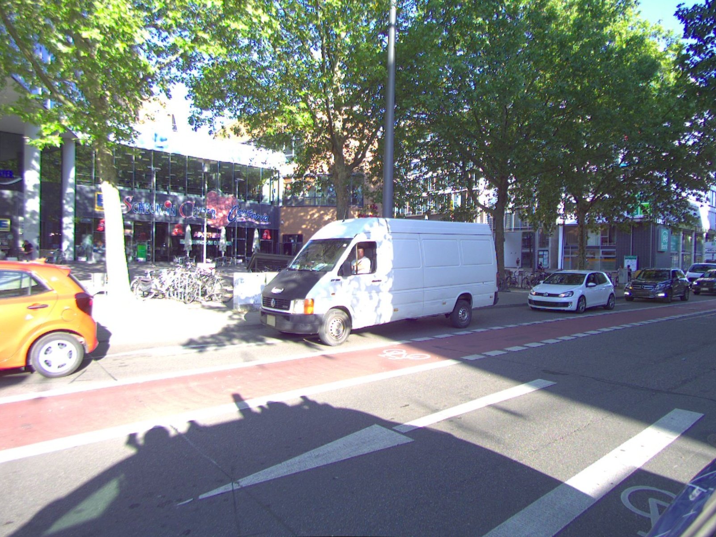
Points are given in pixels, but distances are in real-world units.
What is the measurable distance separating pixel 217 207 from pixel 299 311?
36.6m

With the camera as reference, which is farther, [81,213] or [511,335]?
[81,213]

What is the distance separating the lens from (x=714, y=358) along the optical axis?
7538 mm

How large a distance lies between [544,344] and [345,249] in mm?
4213

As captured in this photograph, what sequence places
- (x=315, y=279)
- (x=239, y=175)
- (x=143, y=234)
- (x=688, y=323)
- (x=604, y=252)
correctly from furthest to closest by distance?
(x=604, y=252) → (x=239, y=175) → (x=143, y=234) → (x=688, y=323) → (x=315, y=279)

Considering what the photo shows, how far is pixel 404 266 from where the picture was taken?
31.4ft

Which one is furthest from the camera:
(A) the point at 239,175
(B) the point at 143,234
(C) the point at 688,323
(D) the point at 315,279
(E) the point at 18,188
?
(A) the point at 239,175

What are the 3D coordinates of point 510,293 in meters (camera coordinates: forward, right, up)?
(21.39, 7.26, -1.13)

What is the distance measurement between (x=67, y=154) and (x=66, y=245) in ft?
22.1

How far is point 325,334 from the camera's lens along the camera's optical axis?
27.0 feet

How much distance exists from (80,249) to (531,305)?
3406 cm

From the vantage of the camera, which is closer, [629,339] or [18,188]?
[629,339]

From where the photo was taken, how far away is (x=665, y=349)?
8.24 meters

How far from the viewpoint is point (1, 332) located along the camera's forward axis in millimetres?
5306

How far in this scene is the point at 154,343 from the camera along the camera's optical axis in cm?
796

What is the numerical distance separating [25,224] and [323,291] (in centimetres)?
2671

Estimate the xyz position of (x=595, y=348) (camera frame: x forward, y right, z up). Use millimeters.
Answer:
(8365, 4379, -1418)

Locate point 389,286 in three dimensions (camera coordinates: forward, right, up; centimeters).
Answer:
(926, 65, -36)

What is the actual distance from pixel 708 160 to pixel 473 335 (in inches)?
1216

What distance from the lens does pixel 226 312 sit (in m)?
11.4

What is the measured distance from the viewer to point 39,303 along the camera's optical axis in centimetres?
558

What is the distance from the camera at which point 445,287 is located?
10496 mm

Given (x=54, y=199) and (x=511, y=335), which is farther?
(x=54, y=199)
